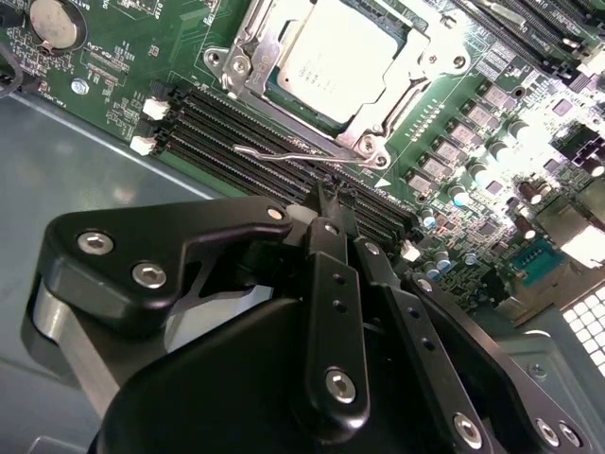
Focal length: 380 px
How far is the cpu cover near x=252, y=48 from me, looking through this camera? In cm, please. -> About 16.3cm.
Need depth of pixel x=548, y=111 from the camera. In cm, please. -> About 17.2cm.
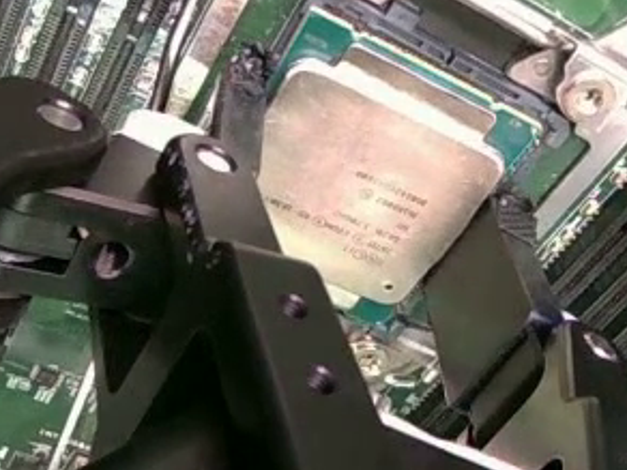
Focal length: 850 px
How far is the cpu near x=376, y=189 from me, looking through this camera? In cm, please. -> About 14.8cm.
Need depth of pixel x=202, y=254 from the camera. In cm, please. -> About 9.5cm.
